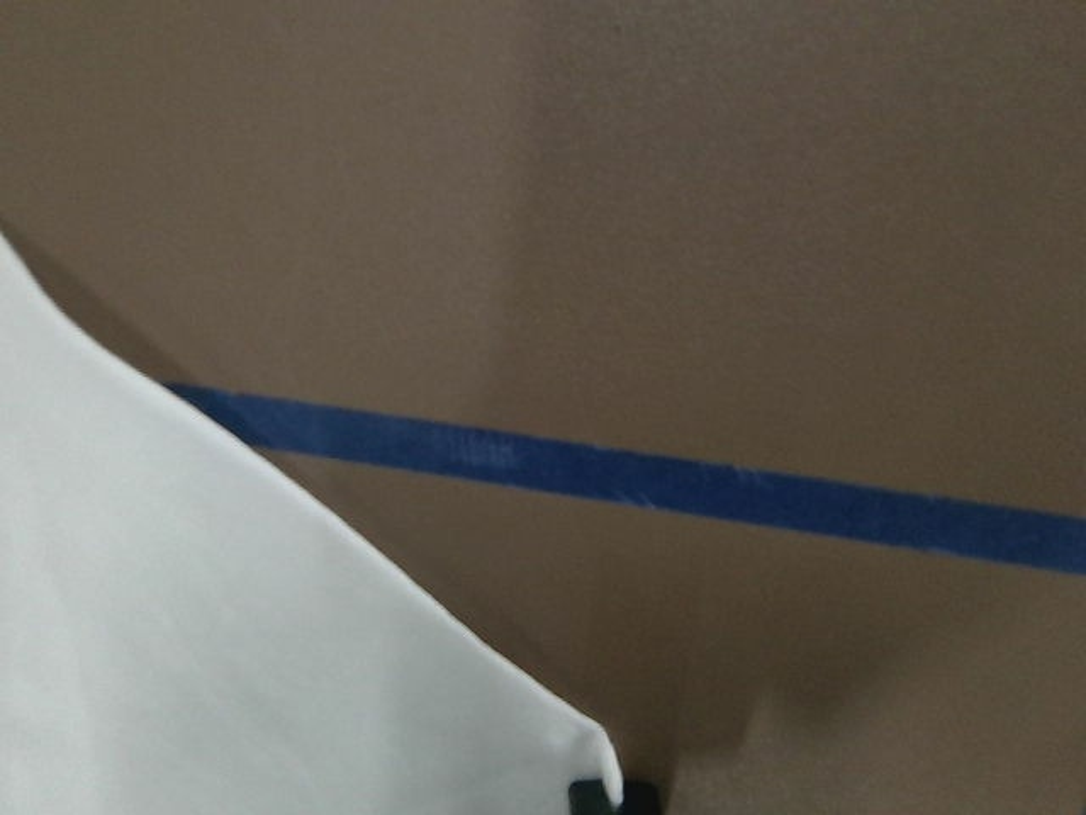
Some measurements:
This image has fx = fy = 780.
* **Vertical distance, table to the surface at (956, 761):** 0.0 centimetres
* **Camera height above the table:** 13.8 centimetres
